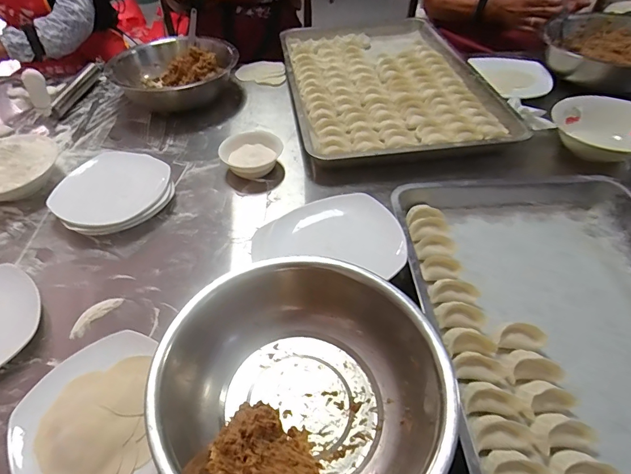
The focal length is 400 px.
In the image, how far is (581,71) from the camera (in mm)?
870

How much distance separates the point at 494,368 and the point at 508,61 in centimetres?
76.3

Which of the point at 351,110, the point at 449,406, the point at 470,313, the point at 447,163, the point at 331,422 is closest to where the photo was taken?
the point at 449,406

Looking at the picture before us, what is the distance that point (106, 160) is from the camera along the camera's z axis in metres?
0.633

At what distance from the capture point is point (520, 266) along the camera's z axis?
56.4 centimetres

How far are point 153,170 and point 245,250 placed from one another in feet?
0.731

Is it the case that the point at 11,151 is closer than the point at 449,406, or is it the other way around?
the point at 449,406

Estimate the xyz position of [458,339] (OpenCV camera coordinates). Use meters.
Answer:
(0.159, 0.117, 0.470)

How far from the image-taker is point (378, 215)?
1.861 ft

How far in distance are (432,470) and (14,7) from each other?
1.291 metres

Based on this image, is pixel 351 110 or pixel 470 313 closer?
pixel 470 313

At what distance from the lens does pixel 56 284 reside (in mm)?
533

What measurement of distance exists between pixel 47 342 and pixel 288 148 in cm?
50.3

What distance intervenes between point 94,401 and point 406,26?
43.28 inches

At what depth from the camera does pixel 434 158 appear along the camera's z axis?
2.393 feet

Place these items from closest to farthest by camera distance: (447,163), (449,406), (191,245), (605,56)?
(449,406) → (191,245) → (447,163) → (605,56)

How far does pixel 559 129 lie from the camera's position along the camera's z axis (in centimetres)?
76.1

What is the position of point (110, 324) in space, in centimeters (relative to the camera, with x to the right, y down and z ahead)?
(-26.9, 11.5, 49.4)

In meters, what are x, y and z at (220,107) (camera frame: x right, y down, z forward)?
(-0.217, -0.292, 0.890)

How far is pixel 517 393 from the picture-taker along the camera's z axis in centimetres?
44.0

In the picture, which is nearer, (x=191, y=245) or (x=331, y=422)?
(x=331, y=422)

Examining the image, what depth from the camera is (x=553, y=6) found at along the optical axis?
98.6cm

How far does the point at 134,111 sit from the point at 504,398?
84.7cm
